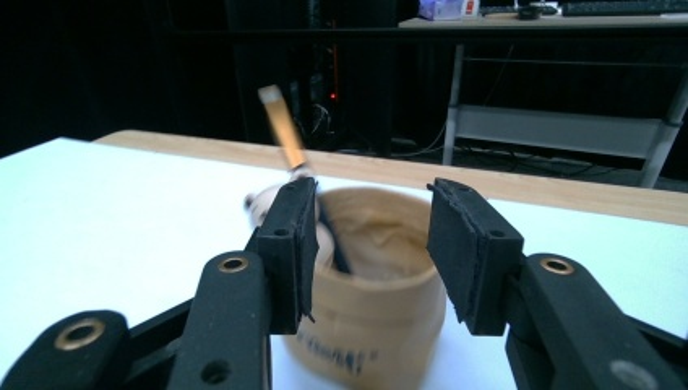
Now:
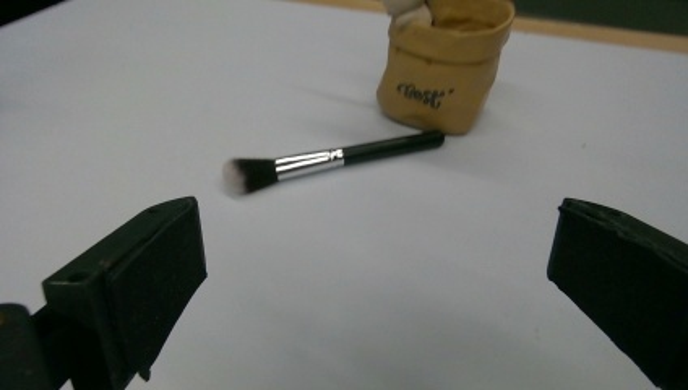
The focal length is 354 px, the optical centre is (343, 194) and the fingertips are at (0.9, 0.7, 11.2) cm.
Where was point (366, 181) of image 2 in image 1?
out of view
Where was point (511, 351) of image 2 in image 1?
out of view
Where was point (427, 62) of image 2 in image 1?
[329, 317]
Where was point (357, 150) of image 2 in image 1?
out of view
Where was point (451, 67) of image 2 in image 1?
[366, 326]
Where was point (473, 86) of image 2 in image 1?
[405, 348]
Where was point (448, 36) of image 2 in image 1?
[352, 288]
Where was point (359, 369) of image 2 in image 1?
out of view
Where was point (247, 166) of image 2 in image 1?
out of view
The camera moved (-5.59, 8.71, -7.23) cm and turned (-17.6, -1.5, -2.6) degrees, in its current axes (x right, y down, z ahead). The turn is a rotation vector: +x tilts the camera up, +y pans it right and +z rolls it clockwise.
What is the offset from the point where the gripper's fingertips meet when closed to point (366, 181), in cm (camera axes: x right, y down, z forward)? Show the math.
In image 1: out of view, so can't triangulate
Depth ≈ 23.5 cm
Right of the camera = (x - centre x) * depth / focal length = (366 - 343) * 23.5 / 354 = 1.5 cm
Down from the camera = (y - centre y) * depth / focal length = (181 - 194) * 23.5 / 354 = -0.9 cm
From the fingertips = (right, down, depth) - fingertips = (1.5, -0.9, 23.5) - (0.9, 0.7, 11.2) = (0.6, -1.6, 12.3) cm
Would the fingertips close on that exact spot? no
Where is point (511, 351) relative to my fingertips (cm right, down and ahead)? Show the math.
In image 1: out of view, so can't triangulate
Depth ≈ 15.9 cm
Right of the camera ≈ 7.7 cm
Down from the camera ≈ 7.1 cm
From the fingertips = (right, down, depth) - fingertips = (7.7, 7.1, 15.9) - (0.9, 0.7, 11.2) = (6.8, 6.4, 4.7) cm
Would the fingertips close on that exact spot? no
